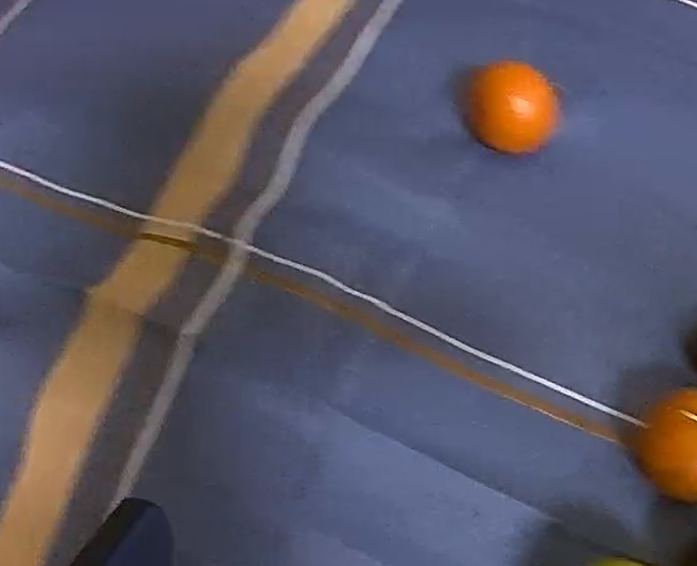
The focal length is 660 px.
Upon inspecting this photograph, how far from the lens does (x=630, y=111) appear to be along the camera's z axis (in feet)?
0.83

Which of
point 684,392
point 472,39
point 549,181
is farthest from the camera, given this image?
point 472,39

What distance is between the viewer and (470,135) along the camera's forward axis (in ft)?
0.83

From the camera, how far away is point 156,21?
313 millimetres

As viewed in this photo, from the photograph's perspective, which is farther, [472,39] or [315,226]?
[472,39]

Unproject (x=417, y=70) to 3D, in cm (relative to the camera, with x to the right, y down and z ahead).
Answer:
(2.8, -9.2, 27.3)

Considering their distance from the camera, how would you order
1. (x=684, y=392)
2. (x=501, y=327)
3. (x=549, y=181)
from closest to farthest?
(x=684, y=392), (x=501, y=327), (x=549, y=181)

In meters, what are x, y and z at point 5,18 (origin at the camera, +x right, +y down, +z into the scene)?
(-0.216, -0.162, 0.343)

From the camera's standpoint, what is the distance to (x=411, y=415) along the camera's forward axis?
20.6 cm

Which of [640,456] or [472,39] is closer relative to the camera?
[640,456]

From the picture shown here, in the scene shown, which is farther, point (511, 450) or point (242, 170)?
point (242, 170)

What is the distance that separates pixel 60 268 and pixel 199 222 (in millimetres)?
61

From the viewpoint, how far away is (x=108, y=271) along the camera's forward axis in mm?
243

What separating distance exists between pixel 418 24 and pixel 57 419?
22.7cm

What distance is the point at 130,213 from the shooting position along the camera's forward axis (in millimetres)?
255

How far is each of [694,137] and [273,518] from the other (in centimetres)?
22.1

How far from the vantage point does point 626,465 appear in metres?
0.19

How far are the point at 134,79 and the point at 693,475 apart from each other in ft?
0.93

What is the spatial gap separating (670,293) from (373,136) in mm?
130

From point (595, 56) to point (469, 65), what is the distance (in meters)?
0.06

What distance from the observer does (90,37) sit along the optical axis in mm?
316

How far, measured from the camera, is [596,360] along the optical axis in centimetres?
20.7

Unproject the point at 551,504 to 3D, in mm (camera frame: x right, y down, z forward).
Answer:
(62, 69, 188)
